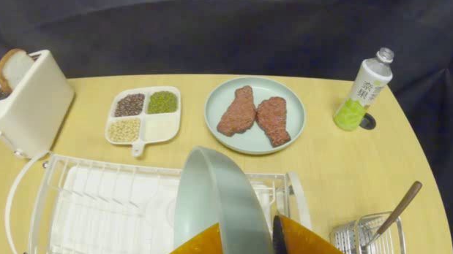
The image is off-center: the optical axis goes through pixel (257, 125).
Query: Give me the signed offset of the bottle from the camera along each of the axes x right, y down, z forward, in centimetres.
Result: (19.8, -9.6, 36.5)
